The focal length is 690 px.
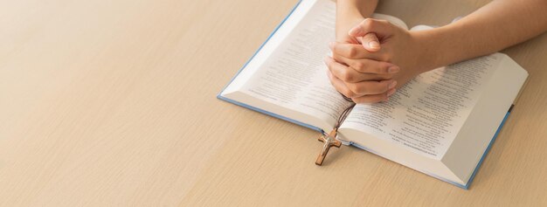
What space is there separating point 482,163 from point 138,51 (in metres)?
0.64

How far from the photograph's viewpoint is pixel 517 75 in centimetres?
113

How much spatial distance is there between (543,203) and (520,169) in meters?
0.06

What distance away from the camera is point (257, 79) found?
45.0 inches

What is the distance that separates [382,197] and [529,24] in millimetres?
434

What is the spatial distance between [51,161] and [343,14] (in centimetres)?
55

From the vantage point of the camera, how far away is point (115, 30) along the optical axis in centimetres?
131

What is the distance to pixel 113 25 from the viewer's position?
4.34ft

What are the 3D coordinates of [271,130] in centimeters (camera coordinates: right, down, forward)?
(0, 4, 111)

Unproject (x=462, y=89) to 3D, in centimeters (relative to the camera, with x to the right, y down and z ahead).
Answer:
(30, -2, 110)

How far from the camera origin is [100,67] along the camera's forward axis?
1240 mm

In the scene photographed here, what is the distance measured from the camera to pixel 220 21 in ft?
4.32

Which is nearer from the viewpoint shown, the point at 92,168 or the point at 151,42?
the point at 92,168

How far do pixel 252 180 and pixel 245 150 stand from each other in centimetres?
6

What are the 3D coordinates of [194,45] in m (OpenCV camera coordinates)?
(-0.15, -0.11, 1.27)

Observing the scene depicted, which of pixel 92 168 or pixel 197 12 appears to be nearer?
pixel 92 168

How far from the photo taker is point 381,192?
101cm

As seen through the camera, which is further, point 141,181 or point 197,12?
point 197,12

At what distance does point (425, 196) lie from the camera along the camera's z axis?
1.00 metres

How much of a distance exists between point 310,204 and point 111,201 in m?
0.30

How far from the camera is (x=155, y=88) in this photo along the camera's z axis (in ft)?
3.91
